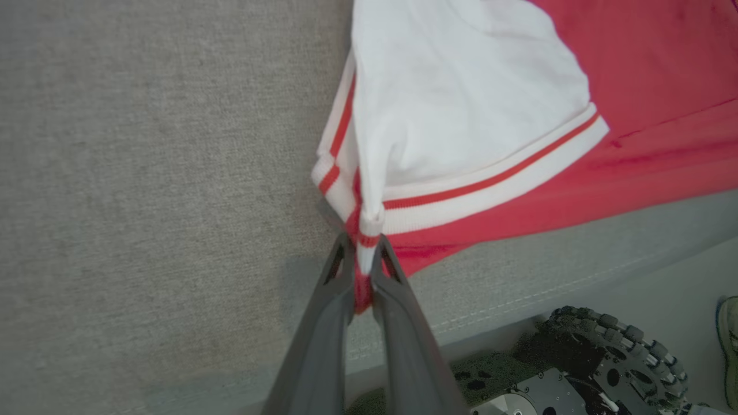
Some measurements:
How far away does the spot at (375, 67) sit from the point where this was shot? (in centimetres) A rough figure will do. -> 12 cm
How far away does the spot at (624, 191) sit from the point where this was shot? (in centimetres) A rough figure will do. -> 17 cm
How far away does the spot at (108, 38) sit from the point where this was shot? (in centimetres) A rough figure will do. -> 11 cm
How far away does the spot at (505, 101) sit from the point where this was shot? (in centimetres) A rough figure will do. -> 14 cm
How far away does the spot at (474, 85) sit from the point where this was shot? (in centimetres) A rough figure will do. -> 13 cm
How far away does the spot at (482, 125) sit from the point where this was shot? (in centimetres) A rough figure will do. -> 13 cm
